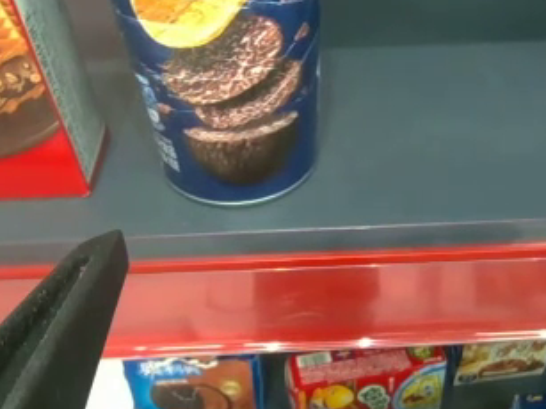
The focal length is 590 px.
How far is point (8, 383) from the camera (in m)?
0.086
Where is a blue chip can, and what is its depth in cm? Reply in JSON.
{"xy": [217, 18], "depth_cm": 18.1}
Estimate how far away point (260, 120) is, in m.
0.209
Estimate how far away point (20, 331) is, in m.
0.093
